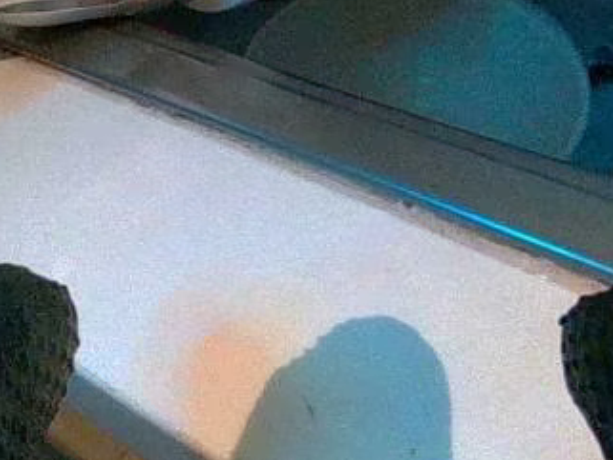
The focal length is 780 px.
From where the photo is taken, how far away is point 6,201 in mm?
186

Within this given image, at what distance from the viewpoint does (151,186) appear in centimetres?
18.3

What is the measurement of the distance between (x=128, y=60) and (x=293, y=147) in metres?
0.06

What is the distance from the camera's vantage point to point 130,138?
194 millimetres

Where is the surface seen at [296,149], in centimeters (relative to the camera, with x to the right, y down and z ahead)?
(-0.3, -1.9, 18.2)

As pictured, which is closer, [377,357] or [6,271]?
[6,271]

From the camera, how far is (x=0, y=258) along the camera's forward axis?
17.4cm

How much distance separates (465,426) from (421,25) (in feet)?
0.94

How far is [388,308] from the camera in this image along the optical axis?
15.5 cm

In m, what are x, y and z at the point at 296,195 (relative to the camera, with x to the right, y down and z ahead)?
(-0.003, -0.008, 0.175)

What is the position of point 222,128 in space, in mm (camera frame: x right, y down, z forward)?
(-21, -25, 190)

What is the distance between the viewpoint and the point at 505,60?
0.37 meters

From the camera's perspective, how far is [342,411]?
14.2 centimetres

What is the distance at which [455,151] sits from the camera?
175mm

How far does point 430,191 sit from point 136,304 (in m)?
0.07

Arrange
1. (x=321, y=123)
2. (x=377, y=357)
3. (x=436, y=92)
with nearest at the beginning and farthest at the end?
1. (x=377, y=357)
2. (x=321, y=123)
3. (x=436, y=92)

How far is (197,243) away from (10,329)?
0.09 m

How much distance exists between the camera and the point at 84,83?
0.21 meters

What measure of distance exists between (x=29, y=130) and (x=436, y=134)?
4.18 inches

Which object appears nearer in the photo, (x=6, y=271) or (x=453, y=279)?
(x=6, y=271)

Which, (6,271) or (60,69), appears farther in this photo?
(60,69)

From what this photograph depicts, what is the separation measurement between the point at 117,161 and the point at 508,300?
0.10m

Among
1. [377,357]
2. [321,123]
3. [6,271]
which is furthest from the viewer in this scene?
[321,123]
